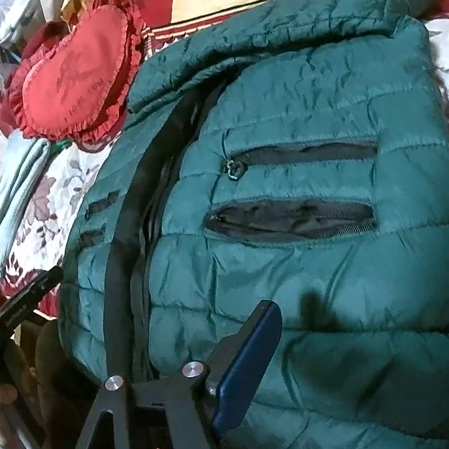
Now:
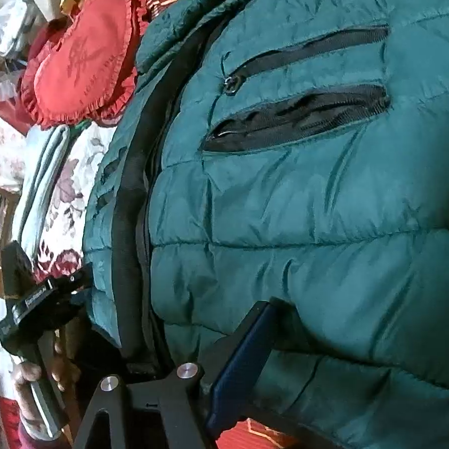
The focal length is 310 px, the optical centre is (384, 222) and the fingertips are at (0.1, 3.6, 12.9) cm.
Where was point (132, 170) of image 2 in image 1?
[128, 223]
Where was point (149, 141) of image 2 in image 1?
[145, 198]
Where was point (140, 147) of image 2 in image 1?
[135, 202]
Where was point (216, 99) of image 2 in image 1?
[218, 179]
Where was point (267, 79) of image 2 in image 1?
[269, 175]
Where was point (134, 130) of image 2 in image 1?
[129, 181]
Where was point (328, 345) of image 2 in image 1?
[320, 406]
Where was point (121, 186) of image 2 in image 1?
[115, 237]
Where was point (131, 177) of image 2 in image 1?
[126, 230]
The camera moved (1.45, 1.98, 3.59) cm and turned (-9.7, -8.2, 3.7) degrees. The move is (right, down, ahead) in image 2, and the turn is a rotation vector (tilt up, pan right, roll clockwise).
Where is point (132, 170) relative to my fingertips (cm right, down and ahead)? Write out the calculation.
Match in image 1: (128, 223)
Lens distortion: large, but it mostly cancels out here
Corrected for the turn = (128, 223) rotated by (9.7, 8.2, -3.7) degrees = (192, 186)
Disparity in x = 192 - 132 = 60 px
Pixels from centre = 192 - 384 = -192 px
Depth = (focal length * move right - pixels from centre * move ahead) / disparity = (310 * 1.45 - (-192) * 3.59) / 60 = (449.5 - (-689.28)) / 60 = 1138.78 / 60 = 19.0 cm
Right of the camera: about -20.8 cm
Down from the camera: about -4.3 cm
Offset = (right, down, depth) - fingertips = (-20.8, -4.3, 19.0) - (0.1, 3.6, 12.9) = (-20.9, -7.9, 6.1) cm
Between the fingers? no
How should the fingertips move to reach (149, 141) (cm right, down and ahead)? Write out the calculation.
Match in image 1: (145, 198)
Lens distortion: too large to triangulate
Depth by eye: about 18.9 cm
Right of the camera: about -18.8 cm
Down from the camera: about -6.5 cm
Offset = (right, down, depth) - fingertips = (-18.8, -6.5, 18.9) - (0.1, 3.6, 12.9) = (-18.9, -10.1, 6.0) cm
Between the fingers? no
